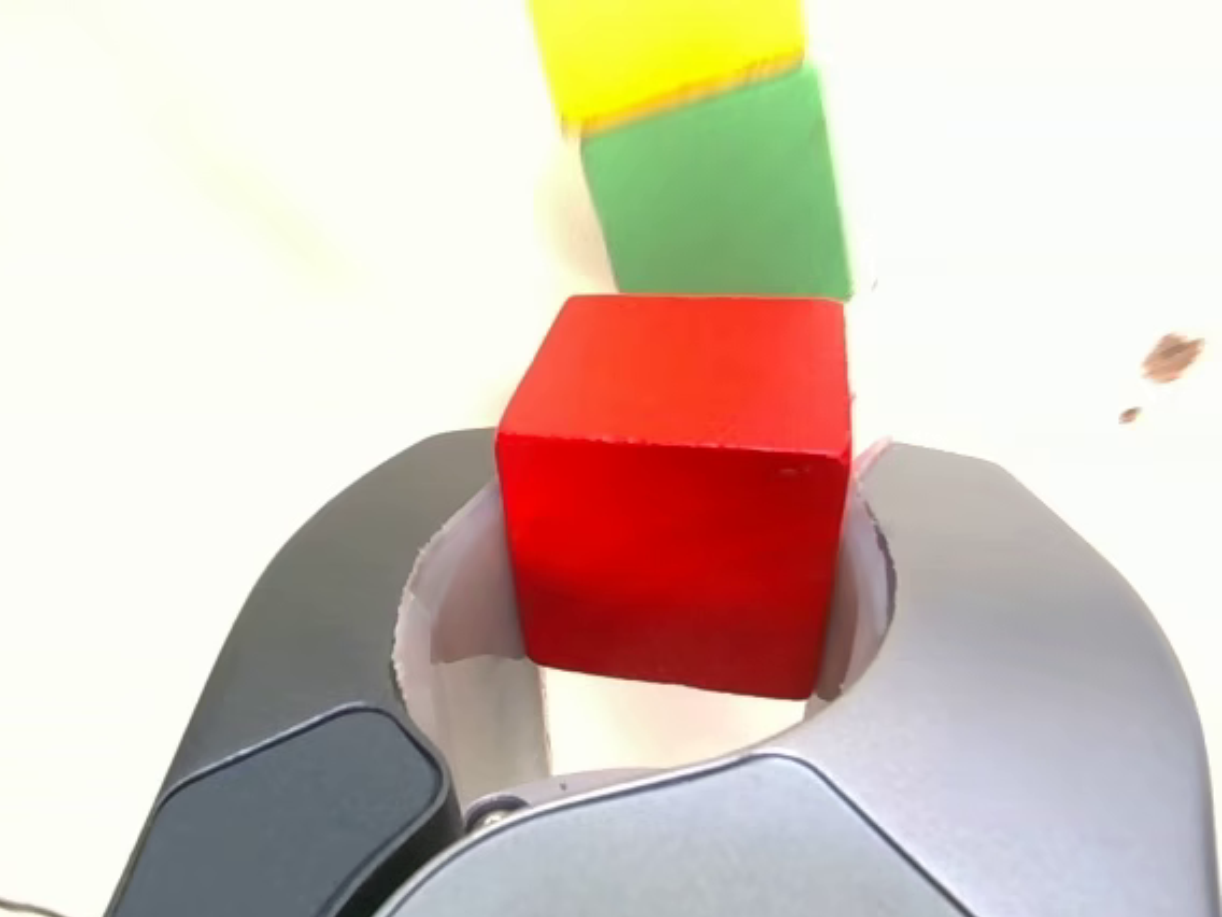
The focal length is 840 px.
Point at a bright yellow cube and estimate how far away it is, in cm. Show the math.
Pixel: (665, 41)
Endpoints: (543, 67), (792, 67)
Span in the image = 792 − 543 = 249 px
True span ≈ 3.8 cm
Distance from the camera = focal length × true span ÷ span in the image = 840 × 3.8 ÷ 249 = 12.8 cm
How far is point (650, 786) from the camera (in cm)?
6.2
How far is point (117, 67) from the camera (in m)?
0.185
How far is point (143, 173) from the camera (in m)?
0.198
